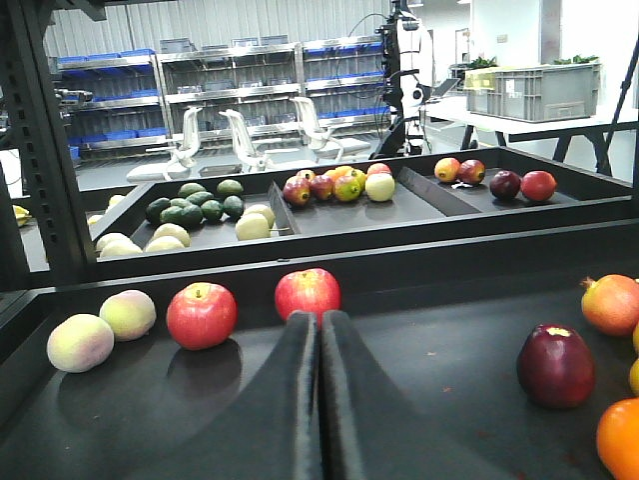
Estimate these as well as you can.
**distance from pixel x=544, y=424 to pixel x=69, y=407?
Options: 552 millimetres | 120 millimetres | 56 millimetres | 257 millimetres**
552 millimetres

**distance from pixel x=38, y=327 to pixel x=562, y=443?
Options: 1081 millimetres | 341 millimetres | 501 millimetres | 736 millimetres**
736 millimetres

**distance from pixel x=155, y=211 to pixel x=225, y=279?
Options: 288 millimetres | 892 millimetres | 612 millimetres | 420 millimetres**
612 millimetres

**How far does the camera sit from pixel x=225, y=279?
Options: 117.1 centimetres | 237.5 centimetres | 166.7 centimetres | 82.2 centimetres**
82.2 centimetres

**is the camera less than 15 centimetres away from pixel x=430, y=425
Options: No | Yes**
Yes

